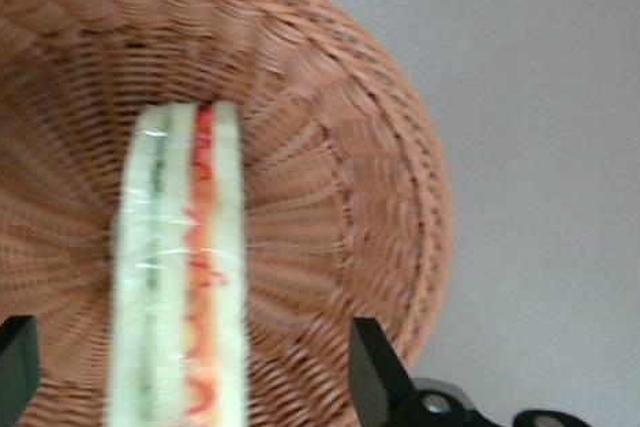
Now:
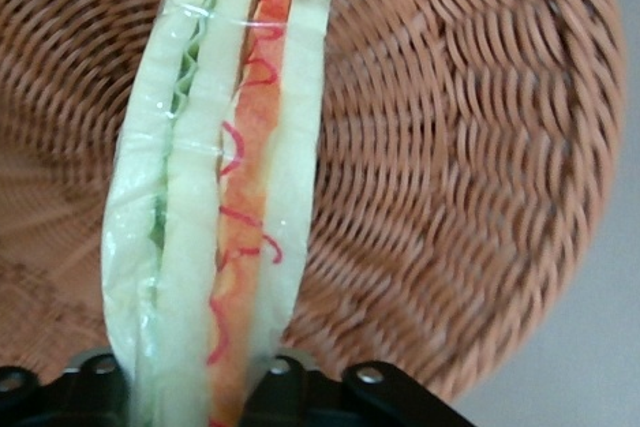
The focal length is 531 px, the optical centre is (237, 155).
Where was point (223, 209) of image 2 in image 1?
[189, 296]
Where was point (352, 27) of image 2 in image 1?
[261, 138]
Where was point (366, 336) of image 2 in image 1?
[307, 368]
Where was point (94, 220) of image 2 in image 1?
[77, 309]
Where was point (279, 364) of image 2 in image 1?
on the gripper
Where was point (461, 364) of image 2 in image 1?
hidden
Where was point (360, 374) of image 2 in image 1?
on the gripper
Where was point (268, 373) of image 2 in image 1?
on the gripper
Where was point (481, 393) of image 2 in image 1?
hidden
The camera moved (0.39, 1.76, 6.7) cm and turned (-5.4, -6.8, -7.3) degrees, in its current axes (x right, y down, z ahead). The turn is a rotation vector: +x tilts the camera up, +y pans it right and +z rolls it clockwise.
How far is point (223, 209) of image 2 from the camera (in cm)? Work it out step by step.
In image 1: (189, 296)
Lens distortion: small
Without the rotation = (189, 296) rotated by (5.4, 6.8, 7.3) degrees = (238, 240)
Disparity in y = 240 - 209 = 31 px
Pixels from centre = 240 - 155 = 85 px
Depth = (focal length · move down - pixels from centre · move ahead) / disparity = (531 · 1.76 - 85 · 6.7) / 31 = (934.56 - 569.5) / 31 = 365.06 / 31 = 11.8 cm
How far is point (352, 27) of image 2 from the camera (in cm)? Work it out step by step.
In image 1: (261, 138)
Lens distortion: small
Without the rotation = (261, 138) rotated by (5.4, 6.8, 7.3) degrees = (330, 94)
Disparity in y = 94 - 27 = 67 px
Pixels from centre = 94 - 155 = -61 px
Depth = (focal length · move down - pixels from centre · move ahead) / disparity = (531 · 1.76 - (-61) · 6.7) / 67 = (934.56 - (-408.7)) / 67 = 1343.26 / 67 = 20.0 cm
